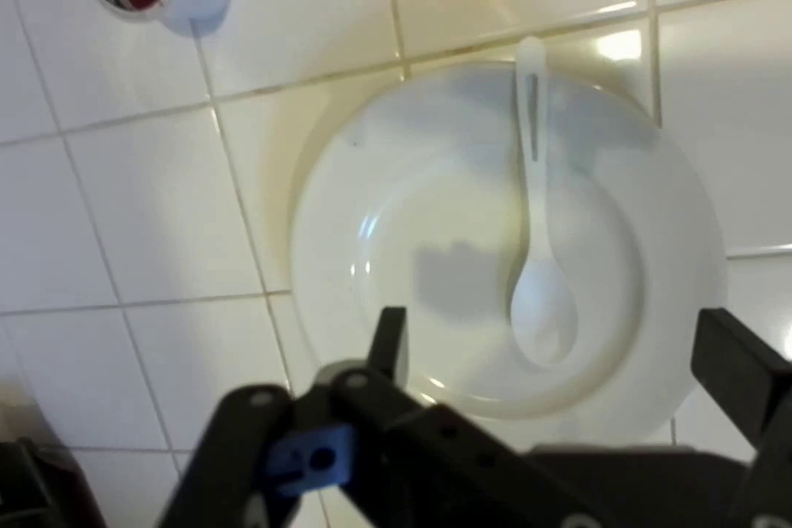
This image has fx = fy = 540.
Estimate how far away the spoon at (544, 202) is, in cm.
26.4
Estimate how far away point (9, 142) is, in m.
0.338
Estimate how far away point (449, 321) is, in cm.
28.8
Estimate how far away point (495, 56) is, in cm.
24.8
